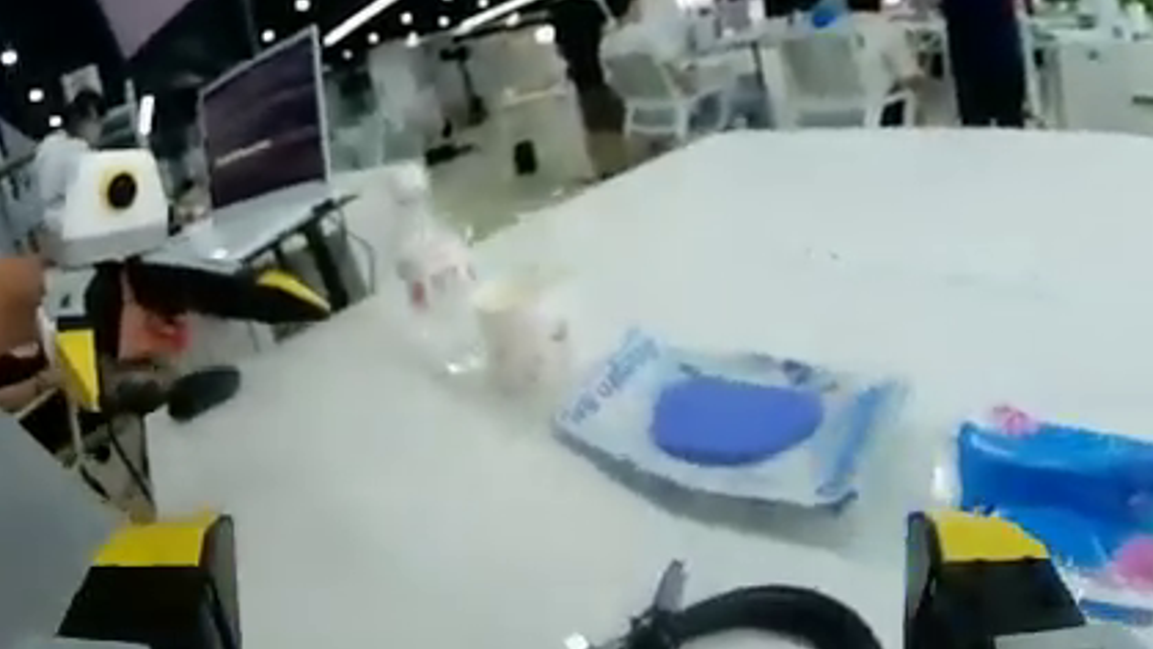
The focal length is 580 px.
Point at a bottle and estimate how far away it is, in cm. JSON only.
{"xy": [436, 273], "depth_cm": 46.7}
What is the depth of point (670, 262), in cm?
61.7
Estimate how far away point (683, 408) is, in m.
0.351
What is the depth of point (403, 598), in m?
0.265
